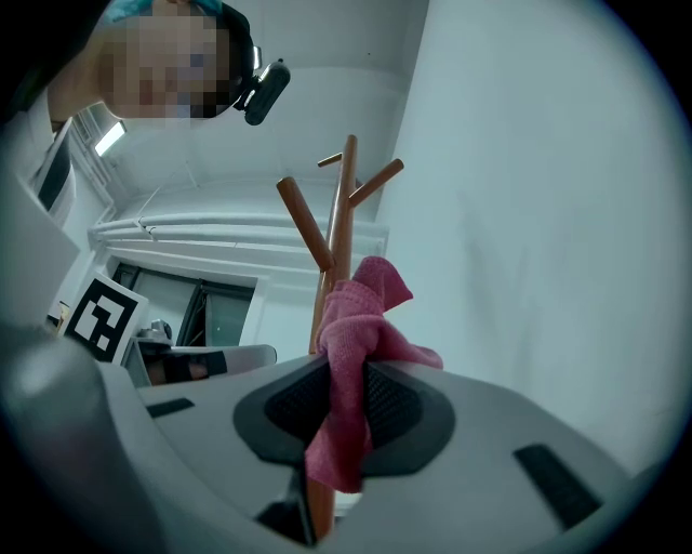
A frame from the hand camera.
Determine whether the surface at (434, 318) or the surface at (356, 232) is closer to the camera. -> the surface at (434, 318)
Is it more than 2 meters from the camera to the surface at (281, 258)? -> no
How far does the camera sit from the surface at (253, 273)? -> 1.26 meters
